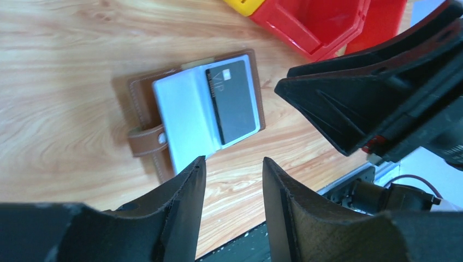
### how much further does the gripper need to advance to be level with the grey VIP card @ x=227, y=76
about 12.8 centimetres

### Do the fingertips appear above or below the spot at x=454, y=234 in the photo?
above

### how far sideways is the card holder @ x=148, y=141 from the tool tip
7.4 centimetres to the left

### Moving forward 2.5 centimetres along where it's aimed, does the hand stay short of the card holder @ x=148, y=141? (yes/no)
yes

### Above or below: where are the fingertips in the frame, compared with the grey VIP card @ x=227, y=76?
below

